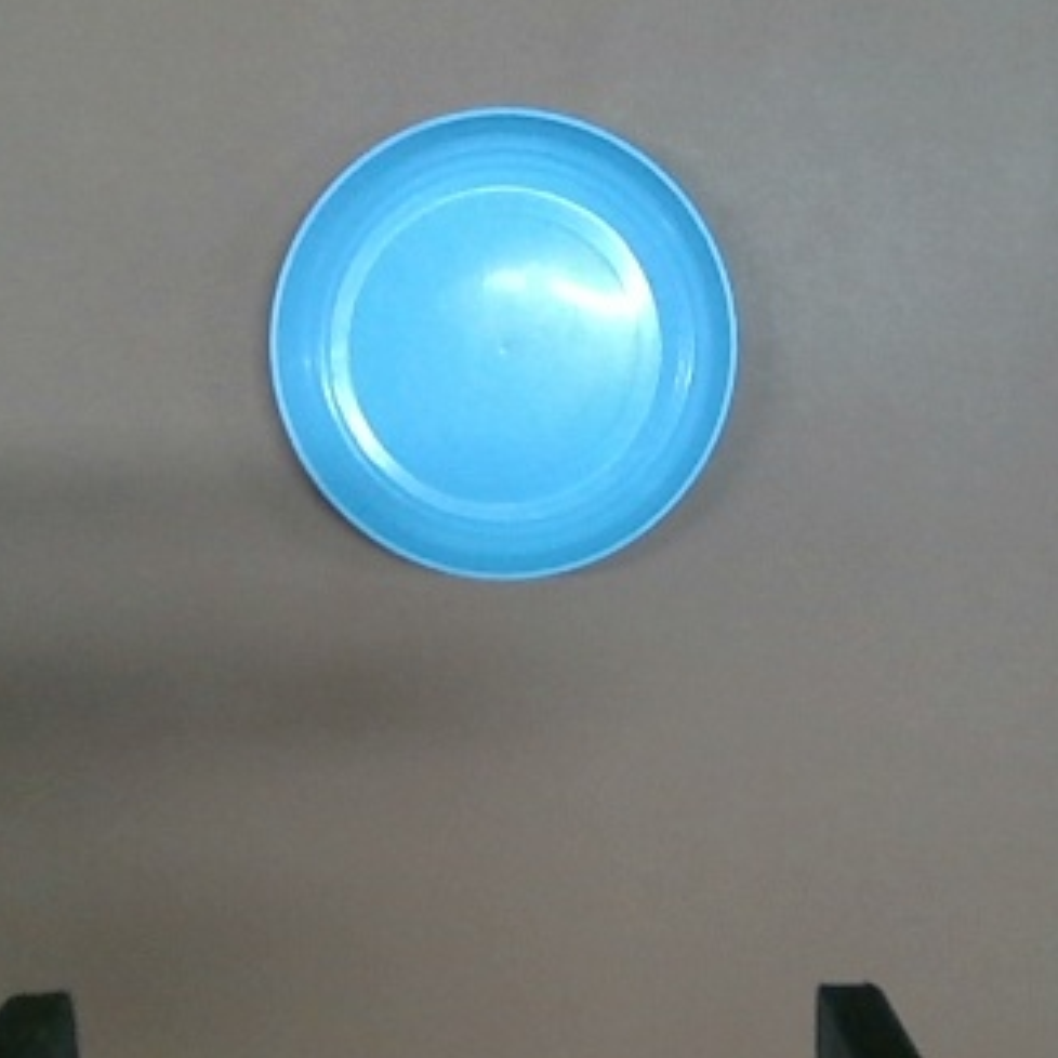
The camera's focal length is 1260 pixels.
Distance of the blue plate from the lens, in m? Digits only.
0.55
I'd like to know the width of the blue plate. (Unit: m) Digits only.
0.20
